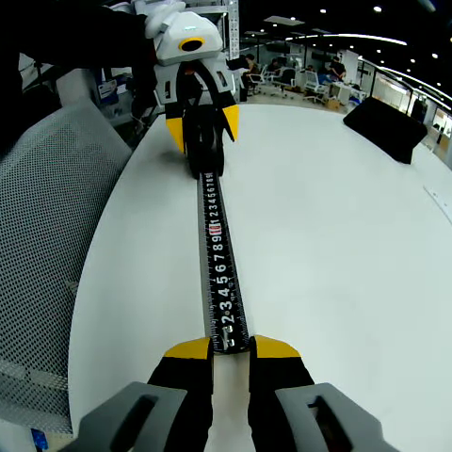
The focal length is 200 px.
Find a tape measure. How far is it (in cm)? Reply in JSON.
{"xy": [228, 331], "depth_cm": 11.9}
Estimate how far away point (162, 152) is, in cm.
30.2
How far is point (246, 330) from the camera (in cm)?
12.0
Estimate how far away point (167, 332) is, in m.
0.131
